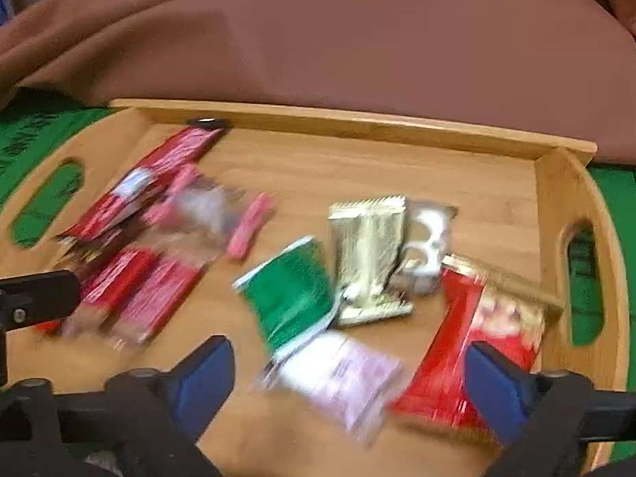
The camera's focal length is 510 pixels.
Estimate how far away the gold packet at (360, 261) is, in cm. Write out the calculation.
Actual span ≈ 3.3 cm
Edge pixels: (335, 264), (398, 259)
Span in the image = √((398 − 335)² + (264 − 259)²) = 63 px
Distance = focal length × actual span / span in the image = 510 × 3.3 / 63 = 26.7 cm
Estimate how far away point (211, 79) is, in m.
0.383
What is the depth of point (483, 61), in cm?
37.4
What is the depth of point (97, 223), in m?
0.279
